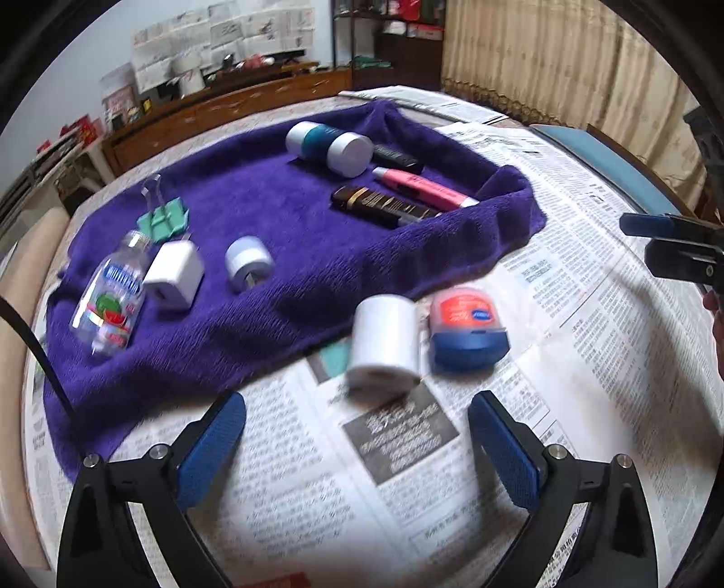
Let me check the distance from the white plug adapter at 174,273 to the red-lidded blue jar at 468,327. Roughly is fine.
Answer:
I'd say 14 centimetres.
how much farther is the green binder clip at 163,220 compared to the small white USB light at 249,262
Roughly is fine.
Answer:
The green binder clip at 163,220 is 4 centimetres farther back.
Next: the black bar at 396,156 or point 360,447, which is closer to the camera?
Answer:
Point 360,447, I think.
Which one is closer to the lens, the white-and-teal canister at 330,147 or the red-lidded blue jar at 468,327, in this image?
Answer:
It's the red-lidded blue jar.
In terms of distance from the camera, by what margin does the purple towel at 294,253 exceed the white plug adapter at 174,273? Roughly is fine.
Answer:
By about 4 centimetres.
In this picture, how far from the camera is the white cylinder at 385,343? Roughly is fine.
Answer:
The depth is 10 centimetres.
Depth estimate for the brown tube at 380,206, please. Roughly is fine.
Answer:
17 centimetres from the camera.
what depth is point 469,299 at
Roughly is fine.
Answer:
Depth: 12 centimetres.
